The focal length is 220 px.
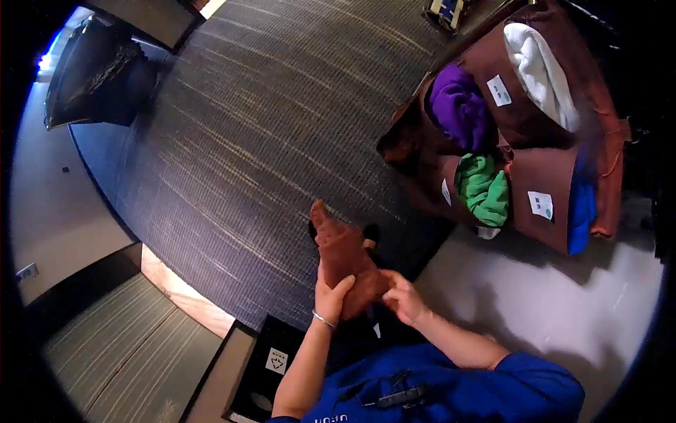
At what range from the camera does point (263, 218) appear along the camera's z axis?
1059 millimetres

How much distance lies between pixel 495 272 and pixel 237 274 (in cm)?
123.1

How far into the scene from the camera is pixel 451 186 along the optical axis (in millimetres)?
384

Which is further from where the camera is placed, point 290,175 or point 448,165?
point 290,175

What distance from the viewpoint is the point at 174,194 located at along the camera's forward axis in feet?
3.343

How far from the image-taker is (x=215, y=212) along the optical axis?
1.036 metres

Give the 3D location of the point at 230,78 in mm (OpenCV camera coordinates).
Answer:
(-594, -709, 911)

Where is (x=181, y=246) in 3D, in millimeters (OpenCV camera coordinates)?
(-992, 234, 1071)

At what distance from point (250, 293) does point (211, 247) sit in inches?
13.75

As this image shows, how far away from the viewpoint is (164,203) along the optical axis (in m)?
1.028

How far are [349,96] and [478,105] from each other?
783mm

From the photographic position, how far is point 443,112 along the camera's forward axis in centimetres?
31.4

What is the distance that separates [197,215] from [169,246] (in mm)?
366

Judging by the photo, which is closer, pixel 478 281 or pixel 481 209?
pixel 481 209

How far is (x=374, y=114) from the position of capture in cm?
96.7

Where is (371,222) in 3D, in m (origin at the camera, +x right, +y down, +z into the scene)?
(0.154, 0.066, 1.066)

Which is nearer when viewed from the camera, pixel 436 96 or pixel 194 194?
pixel 436 96

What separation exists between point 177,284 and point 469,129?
5.580 feet

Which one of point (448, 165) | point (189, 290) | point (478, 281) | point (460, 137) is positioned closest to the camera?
point (460, 137)

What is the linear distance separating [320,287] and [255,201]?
78.5cm

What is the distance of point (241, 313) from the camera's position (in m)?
1.144

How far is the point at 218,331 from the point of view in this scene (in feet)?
3.722

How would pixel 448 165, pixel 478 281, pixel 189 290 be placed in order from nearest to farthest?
pixel 448 165
pixel 478 281
pixel 189 290
